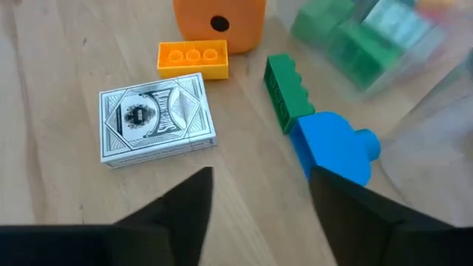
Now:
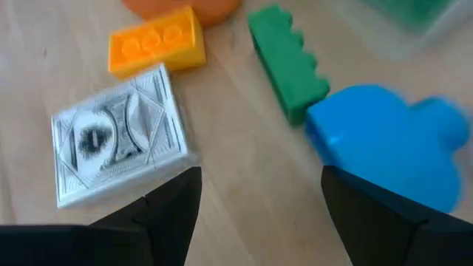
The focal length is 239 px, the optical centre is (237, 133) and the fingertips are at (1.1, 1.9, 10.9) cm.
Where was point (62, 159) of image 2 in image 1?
[108, 125]
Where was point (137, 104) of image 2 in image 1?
[178, 96]
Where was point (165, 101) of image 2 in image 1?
[200, 98]
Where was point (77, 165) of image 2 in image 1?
[122, 131]
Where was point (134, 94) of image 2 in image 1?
[177, 89]
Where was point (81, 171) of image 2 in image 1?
[126, 136]
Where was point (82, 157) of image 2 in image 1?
[127, 126]
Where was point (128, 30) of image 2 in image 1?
[175, 44]
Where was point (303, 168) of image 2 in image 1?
[289, 160]
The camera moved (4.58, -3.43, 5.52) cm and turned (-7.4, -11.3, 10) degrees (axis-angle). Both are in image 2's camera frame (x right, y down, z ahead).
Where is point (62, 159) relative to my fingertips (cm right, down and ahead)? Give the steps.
Match in image 1: (108, 125)
Lens distortion: small
Without the rotation = (108, 125) rotated by (7.4, 11.3, -10) degrees = (161, 113)
Shift in x = 161 − 62 = 99 px
Pixels from centre = 161 − 237 = -76 px
Depth = (focal length × move right − pixels from centre × move ahead) / shift = (239 × 4.58 − (-76) × 5.52) / 99 = (1094.62 − (-419.52)) / 99 = 1514.14 / 99 = 15.3 cm
Right of the camera ≈ -11.4 cm
Down from the camera ≈ 1.6 cm
Offset = (right, down, depth) − fingertips = (-11.4, 1.6, 15.3) − (1.1, 1.9, 10.9) = (-12.5, -0.3, 4.4) cm
Would the fingertips close on that exact spot? no
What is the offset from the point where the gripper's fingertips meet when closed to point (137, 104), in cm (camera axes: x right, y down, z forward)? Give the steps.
Match in image 1: (178, 96)
Lens distortion: small
Without the rotation = (178, 96) rotated by (7.4, 11.3, -10) degrees = (217, 72)
Shift in x = 217 − 137 = 80 px
Pixels from centre = 217 − 237 = -20 px
Depth = (focal length × move right − pixels from centre × move ahead) / shift = (239 × 4.58 − (-20) × 5.52) / 80 = (1094.62 − (-110.4)) / 80 = 1205.02 / 80 = 15.1 cm
Right of the camera = (x − centre x) × depth / focal length = (137 − 237) × 15.1 / 239 = -6.3 cm
Down from the camera = (y − centre y) × depth / focal length = (104 − 133) × 15.1 / 239 = -1.8 cm
Offset = (right, down, depth) − fingertips = (-6.3, -1.8, 15.1) − (1.1, 1.9, 10.9) = (-7.4, -3.7, 4.2) cm
Would the fingertips close on that exact spot? no
